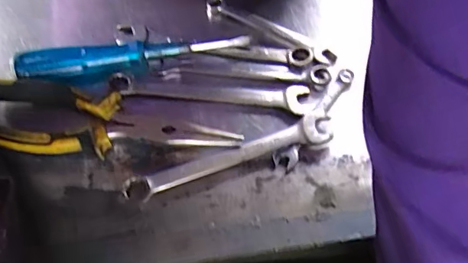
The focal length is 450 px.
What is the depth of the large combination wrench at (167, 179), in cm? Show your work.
Opposite edges: (124, 199), (330, 124)
Actual size across the line of sight ≈ 16.9 cm
Size in pixels = sqrt((330 - 124)^2 + (199 - 124)^2) = 219 px
Distance = focal length * actual size / size in pixels = 450 * 16.9 / 219 = 34.7 cm
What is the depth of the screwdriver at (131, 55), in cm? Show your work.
Opposite edges: (13, 62), (248, 45)
Actual size across the line of sight ≈ 19.6 cm
Size in pixels = sqrt((248 - 13)^2 + (62 - 45)^2) = 236 px
Distance = focal length * actual size / size in pixels = 450 * 19.6 / 236 = 37.4 cm
